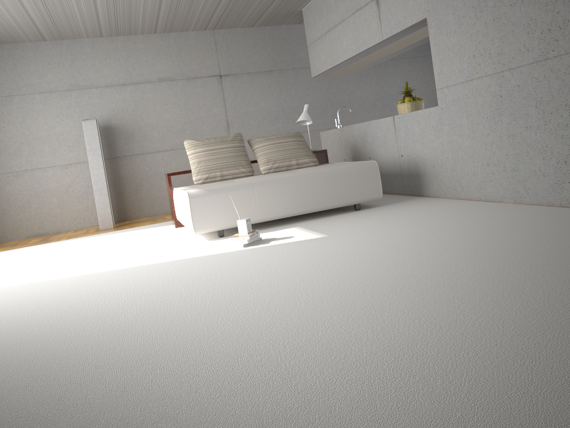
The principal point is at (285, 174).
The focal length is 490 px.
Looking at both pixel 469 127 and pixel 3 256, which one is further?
pixel 3 256

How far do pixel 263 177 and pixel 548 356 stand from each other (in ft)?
13.6

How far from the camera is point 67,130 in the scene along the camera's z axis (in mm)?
8181

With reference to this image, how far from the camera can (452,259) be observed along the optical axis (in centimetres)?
288

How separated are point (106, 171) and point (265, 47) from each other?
3644mm

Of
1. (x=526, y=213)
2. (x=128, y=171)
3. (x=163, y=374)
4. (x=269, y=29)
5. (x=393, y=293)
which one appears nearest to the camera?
(x=163, y=374)

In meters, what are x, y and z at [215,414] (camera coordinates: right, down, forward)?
(-0.21, 0.74, 1.51)

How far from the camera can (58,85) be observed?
8.14 m

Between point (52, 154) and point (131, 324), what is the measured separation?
6.43m

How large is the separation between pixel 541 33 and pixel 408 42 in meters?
2.71

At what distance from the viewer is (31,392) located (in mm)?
1889

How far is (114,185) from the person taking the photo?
27.6 ft

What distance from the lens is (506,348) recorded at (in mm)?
1663

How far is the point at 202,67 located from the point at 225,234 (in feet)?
15.0

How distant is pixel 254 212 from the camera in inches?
199

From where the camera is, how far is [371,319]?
212cm

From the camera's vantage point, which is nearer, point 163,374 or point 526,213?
point 163,374

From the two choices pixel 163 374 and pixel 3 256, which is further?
pixel 3 256

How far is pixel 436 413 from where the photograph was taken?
4.41ft

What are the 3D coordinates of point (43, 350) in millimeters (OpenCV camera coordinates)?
(-1154, 839, 2353)

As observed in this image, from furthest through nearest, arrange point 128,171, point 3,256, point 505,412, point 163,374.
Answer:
1. point 128,171
2. point 3,256
3. point 163,374
4. point 505,412

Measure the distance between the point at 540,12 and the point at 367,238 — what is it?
225 centimetres

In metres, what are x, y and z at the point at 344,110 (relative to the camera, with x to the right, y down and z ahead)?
(1.17, -1.27, 9.71)
